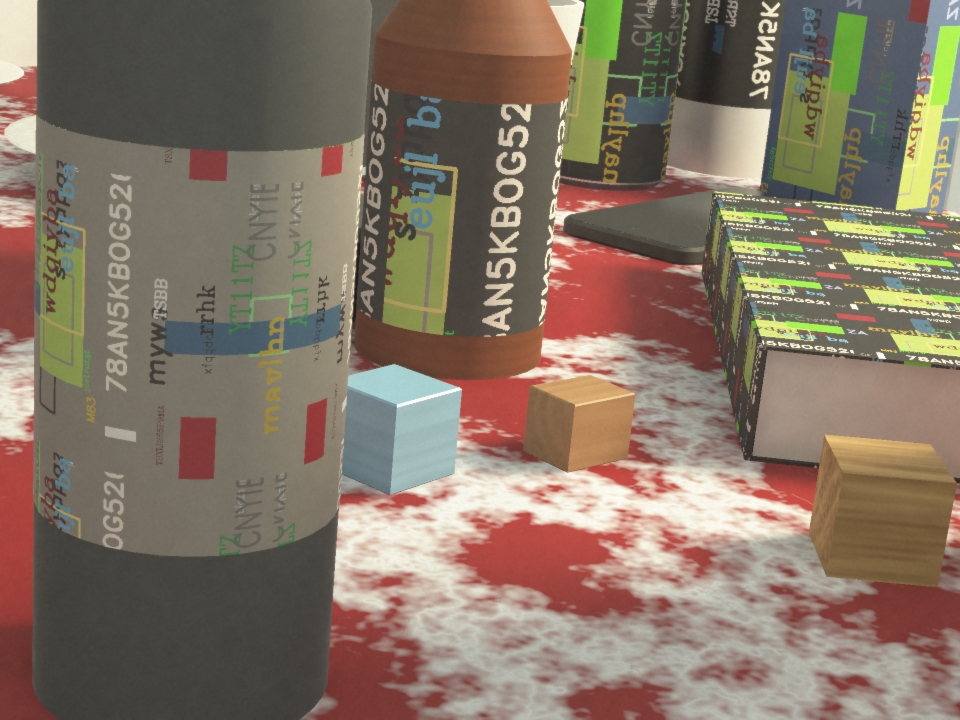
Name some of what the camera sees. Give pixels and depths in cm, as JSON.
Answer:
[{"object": "block", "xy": [578, 423], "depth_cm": 46.6}]

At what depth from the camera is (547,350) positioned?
58.3 cm

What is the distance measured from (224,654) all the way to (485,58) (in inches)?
10.08

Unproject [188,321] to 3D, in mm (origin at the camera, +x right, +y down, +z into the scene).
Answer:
(-51, -7, 287)

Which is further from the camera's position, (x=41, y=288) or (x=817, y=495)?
(x=817, y=495)

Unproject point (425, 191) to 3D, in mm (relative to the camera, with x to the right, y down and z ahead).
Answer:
(-17, -54, 525)

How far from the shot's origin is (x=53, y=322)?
297 millimetres

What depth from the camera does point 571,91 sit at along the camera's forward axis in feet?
2.825

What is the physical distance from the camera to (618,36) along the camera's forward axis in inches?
33.31

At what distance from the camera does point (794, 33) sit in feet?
2.807

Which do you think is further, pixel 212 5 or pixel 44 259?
pixel 44 259

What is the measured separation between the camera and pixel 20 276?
615 mm

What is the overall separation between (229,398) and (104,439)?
0.024 metres

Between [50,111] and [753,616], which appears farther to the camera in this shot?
[753,616]

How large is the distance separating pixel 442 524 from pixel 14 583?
0.110 metres

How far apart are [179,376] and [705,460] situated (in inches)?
9.24

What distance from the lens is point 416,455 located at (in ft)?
1.460

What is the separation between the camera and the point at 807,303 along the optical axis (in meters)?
0.535
